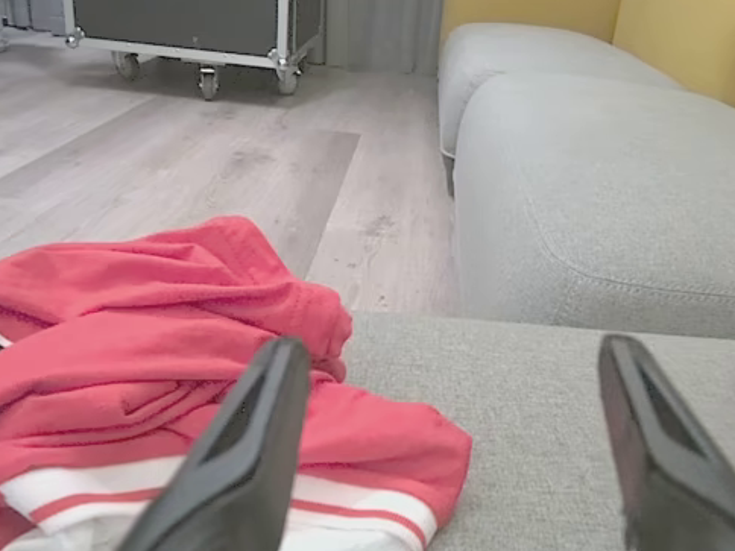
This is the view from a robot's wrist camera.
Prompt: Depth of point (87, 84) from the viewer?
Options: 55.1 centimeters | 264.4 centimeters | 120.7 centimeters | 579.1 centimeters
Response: 264.4 centimeters

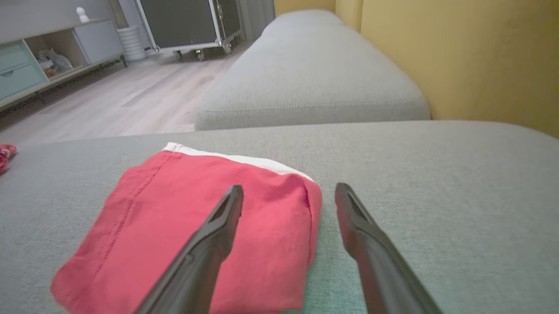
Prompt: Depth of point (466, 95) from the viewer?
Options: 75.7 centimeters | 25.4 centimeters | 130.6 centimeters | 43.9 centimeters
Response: 43.9 centimeters

